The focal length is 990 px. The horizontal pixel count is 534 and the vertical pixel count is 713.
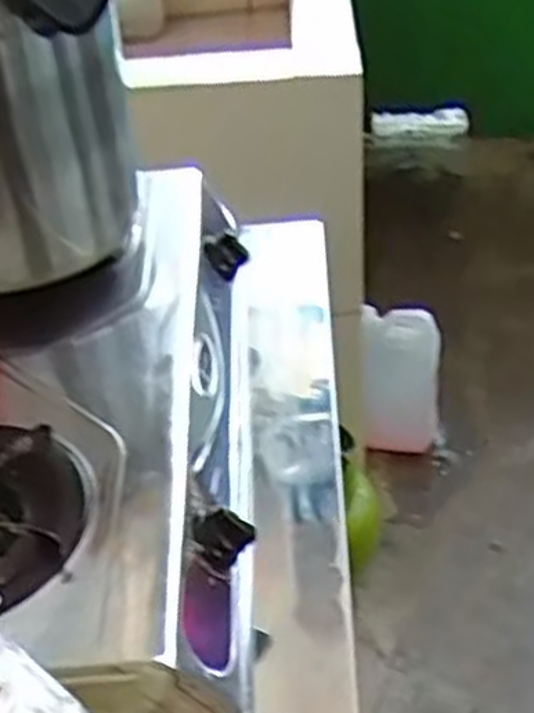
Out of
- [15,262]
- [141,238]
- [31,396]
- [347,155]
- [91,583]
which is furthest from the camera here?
[347,155]

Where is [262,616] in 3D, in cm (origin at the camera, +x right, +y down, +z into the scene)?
(-0.5, 23.3, 86.7)

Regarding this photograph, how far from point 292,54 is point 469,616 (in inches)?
36.73

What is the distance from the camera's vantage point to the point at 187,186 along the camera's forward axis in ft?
3.696

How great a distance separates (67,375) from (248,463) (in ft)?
0.734

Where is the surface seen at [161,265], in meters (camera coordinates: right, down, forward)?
(-0.111, -0.092, 1.068)

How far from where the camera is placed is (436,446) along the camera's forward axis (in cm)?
204.4

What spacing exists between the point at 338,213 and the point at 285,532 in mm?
780

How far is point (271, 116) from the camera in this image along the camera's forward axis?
1431mm

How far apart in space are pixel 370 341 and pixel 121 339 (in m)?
0.848

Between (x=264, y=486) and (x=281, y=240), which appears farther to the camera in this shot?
(x=281, y=240)

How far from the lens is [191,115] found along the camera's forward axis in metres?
1.457

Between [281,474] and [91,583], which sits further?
[281,474]

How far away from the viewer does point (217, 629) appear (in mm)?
699

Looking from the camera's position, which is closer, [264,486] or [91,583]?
[91,583]

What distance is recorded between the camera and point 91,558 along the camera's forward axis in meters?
0.730

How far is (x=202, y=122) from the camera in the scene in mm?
1460

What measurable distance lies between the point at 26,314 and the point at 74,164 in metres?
0.162

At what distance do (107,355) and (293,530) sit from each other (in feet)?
0.984

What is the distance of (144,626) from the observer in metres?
0.724

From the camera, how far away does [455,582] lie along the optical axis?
1705mm

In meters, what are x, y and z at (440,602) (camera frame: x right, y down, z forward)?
(0.303, 0.428, 1.674)

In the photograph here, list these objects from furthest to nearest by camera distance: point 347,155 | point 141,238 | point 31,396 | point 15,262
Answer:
point 347,155, point 141,238, point 15,262, point 31,396
